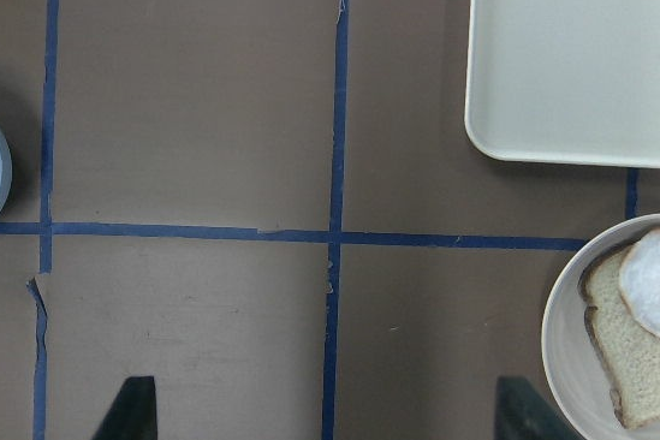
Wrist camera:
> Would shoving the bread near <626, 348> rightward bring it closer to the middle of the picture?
No
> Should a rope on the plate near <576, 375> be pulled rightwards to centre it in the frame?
No
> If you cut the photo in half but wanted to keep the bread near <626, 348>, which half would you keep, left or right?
Right
